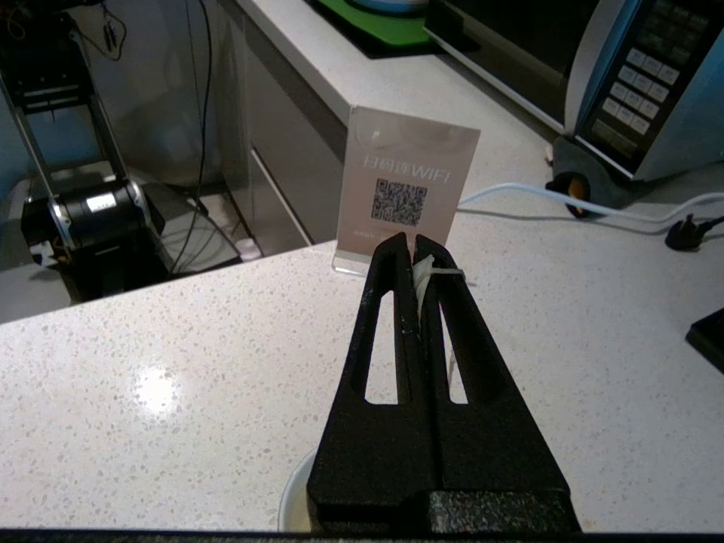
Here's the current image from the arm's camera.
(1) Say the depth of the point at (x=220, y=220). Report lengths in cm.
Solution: About 164.5 centimetres.
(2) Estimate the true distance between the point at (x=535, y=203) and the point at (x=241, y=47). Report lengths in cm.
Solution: About 85.5 centimetres.
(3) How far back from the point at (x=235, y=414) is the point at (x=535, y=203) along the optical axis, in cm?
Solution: About 21.8 centimetres.
